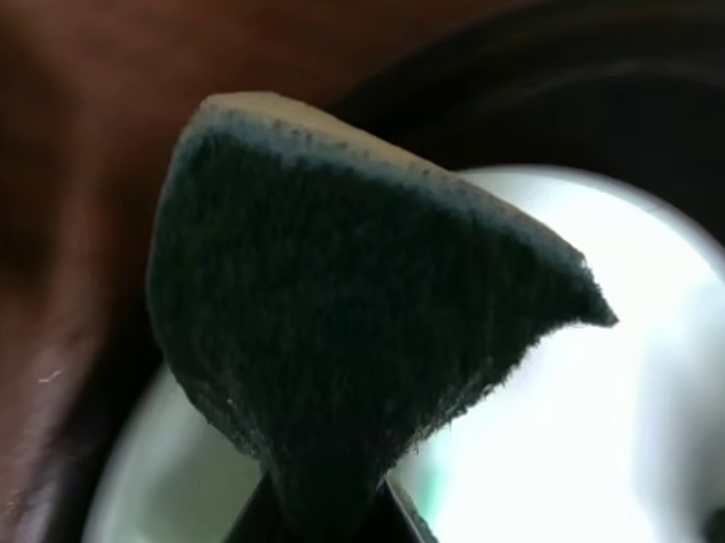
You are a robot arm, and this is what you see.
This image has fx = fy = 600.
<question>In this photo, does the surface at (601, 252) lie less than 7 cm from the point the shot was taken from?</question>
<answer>No.</answer>
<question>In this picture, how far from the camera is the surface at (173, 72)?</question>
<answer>12.6 cm.</answer>
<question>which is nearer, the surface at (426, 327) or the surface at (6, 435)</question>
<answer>The surface at (426, 327).</answer>
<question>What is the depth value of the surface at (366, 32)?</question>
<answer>13.9 cm.</answer>
